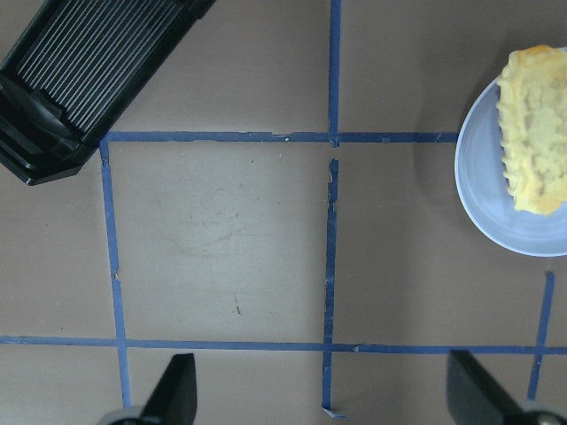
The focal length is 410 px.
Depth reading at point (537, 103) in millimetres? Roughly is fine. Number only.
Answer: 348
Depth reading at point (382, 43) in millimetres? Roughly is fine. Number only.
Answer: 395
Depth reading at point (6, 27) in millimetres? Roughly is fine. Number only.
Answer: 397
